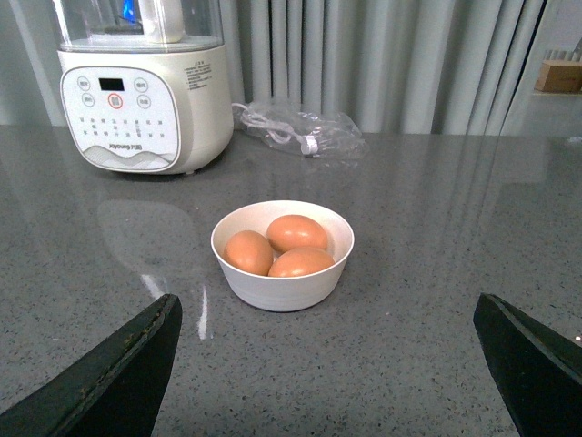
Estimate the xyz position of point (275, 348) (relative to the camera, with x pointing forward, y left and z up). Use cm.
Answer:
(25.9, 1.2, -9.0)

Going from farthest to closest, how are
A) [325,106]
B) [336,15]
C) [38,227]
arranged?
[325,106]
[336,15]
[38,227]

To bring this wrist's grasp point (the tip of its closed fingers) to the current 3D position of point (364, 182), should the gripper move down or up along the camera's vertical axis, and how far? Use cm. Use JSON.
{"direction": "up", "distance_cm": 7.9}

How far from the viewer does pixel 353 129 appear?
1.947ft

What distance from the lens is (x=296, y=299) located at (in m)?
0.274

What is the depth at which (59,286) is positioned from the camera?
31.6cm

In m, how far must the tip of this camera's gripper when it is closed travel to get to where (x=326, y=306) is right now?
0.202

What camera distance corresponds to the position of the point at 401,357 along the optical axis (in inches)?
9.93

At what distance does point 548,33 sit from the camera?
599 mm

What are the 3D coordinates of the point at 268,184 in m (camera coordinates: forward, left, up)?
(0.502, 0.032, 0.053)

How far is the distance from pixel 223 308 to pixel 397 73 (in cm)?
58.0

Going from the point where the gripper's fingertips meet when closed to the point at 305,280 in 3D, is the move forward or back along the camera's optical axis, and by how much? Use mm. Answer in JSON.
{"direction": "forward", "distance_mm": 159}

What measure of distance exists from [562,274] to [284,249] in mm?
259

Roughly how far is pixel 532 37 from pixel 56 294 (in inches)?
30.75

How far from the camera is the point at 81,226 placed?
1.321 ft

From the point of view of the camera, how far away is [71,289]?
0.312 meters

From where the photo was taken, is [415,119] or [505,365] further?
[415,119]

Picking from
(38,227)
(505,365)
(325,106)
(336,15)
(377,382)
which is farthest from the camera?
(325,106)

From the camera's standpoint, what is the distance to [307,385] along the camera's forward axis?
233 millimetres

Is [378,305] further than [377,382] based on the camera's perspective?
Yes

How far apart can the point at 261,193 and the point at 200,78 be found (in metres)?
0.165

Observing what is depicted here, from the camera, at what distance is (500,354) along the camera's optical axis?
89mm

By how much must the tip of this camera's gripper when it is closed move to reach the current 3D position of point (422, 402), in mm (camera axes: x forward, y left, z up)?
(123, -73, -89)

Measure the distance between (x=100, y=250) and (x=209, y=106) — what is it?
0.775ft

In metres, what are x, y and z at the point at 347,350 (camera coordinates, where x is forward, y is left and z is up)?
(0.258, -0.040, -0.091)

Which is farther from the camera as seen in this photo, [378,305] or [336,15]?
[336,15]

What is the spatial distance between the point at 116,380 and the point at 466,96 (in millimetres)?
756
